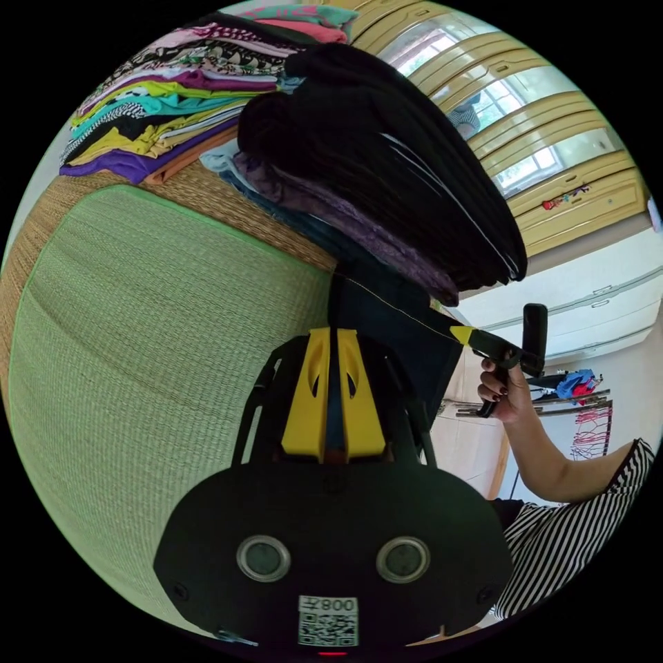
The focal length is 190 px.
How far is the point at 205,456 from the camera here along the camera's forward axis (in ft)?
0.64

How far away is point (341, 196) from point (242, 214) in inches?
6.95

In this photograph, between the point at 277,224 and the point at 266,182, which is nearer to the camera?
the point at 266,182

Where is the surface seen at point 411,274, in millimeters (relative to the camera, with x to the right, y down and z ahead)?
(143, -120, 339)

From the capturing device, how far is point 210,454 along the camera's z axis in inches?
7.90

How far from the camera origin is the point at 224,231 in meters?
0.25

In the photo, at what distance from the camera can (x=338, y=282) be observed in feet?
1.06

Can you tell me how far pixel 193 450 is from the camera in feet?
0.62

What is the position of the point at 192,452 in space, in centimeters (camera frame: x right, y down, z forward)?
(-19.0, 15.0, 18.9)

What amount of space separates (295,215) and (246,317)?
185mm

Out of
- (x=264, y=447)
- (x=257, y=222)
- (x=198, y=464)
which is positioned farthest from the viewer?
(x=257, y=222)

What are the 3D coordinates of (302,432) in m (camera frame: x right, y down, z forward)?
(-0.013, 0.035, 0.068)

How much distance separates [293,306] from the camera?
295 mm

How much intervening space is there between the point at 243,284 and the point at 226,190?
0.21m

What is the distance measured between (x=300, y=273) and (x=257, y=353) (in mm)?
150

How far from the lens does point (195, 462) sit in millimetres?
186

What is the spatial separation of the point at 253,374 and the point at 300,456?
210 mm

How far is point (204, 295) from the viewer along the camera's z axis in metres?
0.23

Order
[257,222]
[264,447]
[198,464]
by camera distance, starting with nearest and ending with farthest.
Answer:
1. [264,447]
2. [198,464]
3. [257,222]

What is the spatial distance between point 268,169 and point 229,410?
0.33m

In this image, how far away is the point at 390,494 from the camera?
4.3 centimetres

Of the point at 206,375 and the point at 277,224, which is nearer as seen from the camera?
the point at 206,375

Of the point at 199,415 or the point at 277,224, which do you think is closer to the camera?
the point at 199,415
